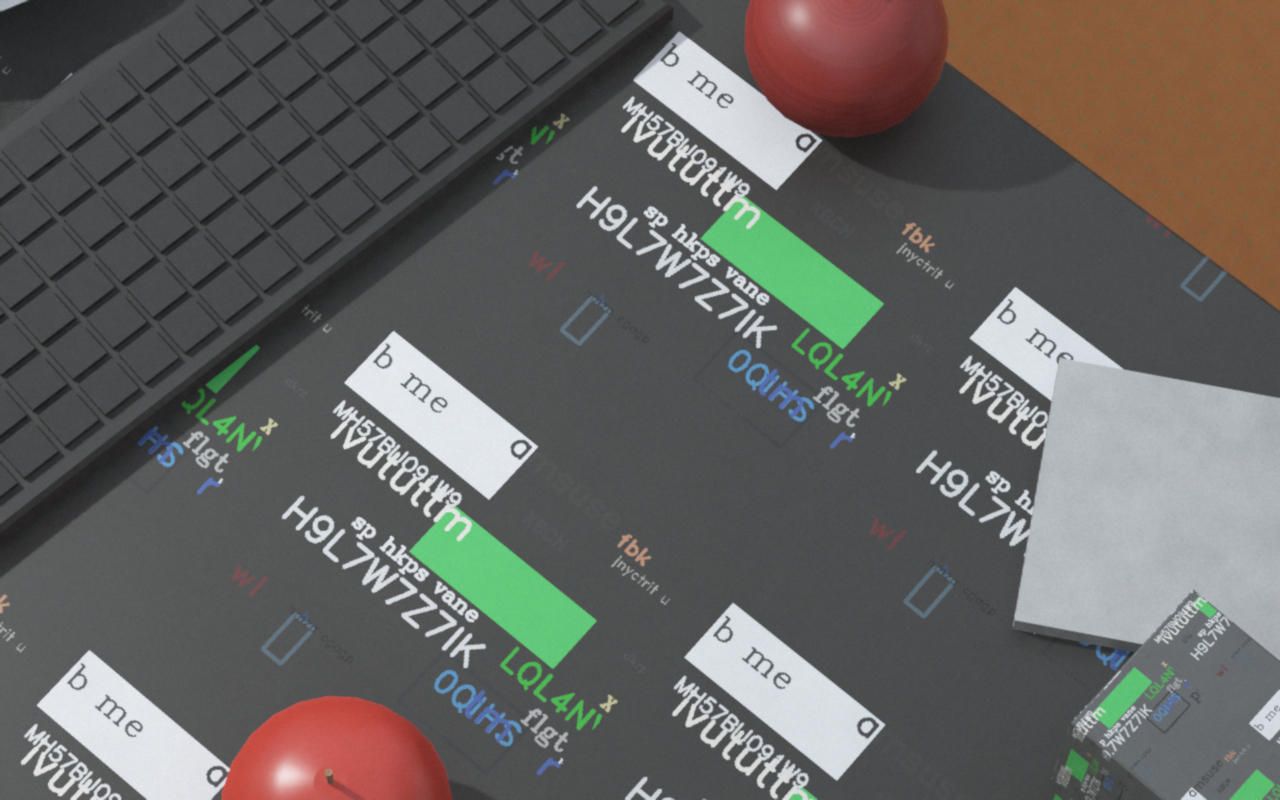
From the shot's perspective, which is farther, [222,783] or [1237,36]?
[1237,36]

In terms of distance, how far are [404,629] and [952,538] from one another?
205 mm

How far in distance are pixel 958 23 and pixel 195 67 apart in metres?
1.147

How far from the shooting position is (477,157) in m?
1.568

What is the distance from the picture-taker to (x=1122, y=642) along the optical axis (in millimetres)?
1502

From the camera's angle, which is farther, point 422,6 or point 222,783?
point 422,6

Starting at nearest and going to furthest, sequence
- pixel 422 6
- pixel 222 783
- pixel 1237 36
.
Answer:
pixel 222 783
pixel 422 6
pixel 1237 36

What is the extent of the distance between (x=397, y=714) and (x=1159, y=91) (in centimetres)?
130.3

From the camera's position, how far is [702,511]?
1.528 m

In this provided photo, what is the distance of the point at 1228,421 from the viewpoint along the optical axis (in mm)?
1533

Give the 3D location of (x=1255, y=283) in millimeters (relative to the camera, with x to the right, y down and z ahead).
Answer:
(387, -73, 2587)

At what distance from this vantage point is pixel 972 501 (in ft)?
5.021

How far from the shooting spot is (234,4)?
1587mm

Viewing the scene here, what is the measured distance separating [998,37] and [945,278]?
1109 millimetres

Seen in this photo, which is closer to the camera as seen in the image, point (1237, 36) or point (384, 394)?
point (384, 394)

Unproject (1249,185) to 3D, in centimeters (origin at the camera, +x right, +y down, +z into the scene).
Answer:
(38.7, -13.6, 261.3)

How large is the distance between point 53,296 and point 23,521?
0.285 feet

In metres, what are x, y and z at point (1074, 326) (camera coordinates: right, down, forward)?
(0.164, -0.028, 1.558)

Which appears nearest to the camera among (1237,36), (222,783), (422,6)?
(222,783)

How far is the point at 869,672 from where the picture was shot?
150.5 centimetres

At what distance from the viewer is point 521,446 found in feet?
5.043

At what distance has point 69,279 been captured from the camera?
154.3 cm

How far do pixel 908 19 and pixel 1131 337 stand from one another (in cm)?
14.8
